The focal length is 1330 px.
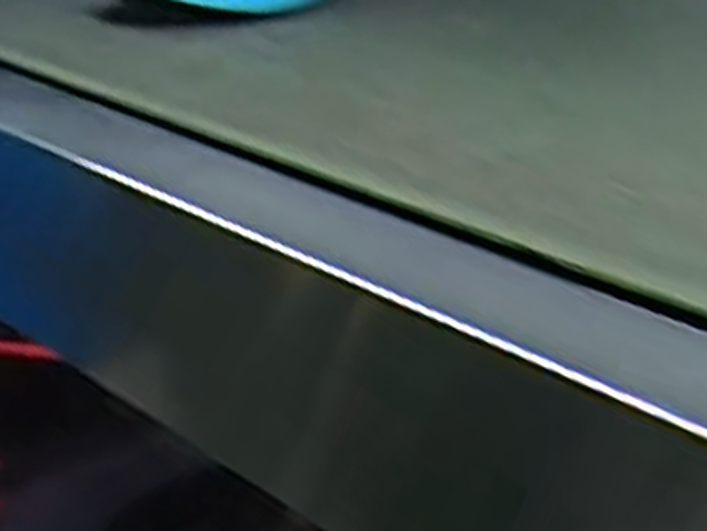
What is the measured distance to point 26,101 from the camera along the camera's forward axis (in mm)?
542

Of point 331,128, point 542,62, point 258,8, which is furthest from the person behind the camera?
point 258,8

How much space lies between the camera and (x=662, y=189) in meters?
0.445

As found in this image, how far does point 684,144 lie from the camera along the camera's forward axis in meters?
0.480

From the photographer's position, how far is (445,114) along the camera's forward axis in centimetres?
52.5

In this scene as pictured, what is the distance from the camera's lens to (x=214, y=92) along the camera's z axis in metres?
0.573

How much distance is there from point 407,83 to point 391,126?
0.181ft

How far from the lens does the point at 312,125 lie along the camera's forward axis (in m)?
0.526

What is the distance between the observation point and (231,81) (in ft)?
1.908

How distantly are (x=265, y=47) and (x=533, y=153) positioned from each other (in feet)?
0.650

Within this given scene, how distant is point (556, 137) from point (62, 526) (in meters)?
0.560

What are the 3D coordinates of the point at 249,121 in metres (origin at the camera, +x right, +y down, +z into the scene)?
(-0.042, -0.059, 0.545)

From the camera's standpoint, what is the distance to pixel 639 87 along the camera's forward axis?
54.4 centimetres

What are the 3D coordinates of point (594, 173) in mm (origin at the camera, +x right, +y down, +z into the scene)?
(84, -32, 460)

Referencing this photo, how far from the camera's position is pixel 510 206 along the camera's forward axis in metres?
0.434

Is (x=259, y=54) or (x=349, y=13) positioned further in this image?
(x=349, y=13)

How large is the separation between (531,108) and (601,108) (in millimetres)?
28

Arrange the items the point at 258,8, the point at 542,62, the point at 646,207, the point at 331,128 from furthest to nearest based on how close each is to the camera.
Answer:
the point at 258,8
the point at 542,62
the point at 331,128
the point at 646,207

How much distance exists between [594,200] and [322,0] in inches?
11.86

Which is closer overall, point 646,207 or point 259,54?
point 646,207

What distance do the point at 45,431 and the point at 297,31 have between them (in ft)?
1.930

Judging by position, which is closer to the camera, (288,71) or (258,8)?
(288,71)

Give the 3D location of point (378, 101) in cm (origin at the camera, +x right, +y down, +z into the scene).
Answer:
(1.0, -6.7, 54.5)
